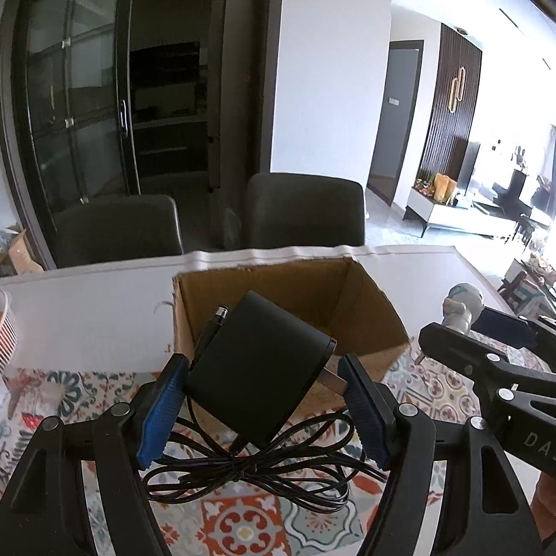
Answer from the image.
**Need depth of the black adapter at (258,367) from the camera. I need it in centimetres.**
9.5 cm

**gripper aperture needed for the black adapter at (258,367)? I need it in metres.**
0.041 m

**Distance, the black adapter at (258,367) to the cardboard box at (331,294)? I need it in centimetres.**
30.1 cm

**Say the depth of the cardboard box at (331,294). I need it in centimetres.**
37.7 cm

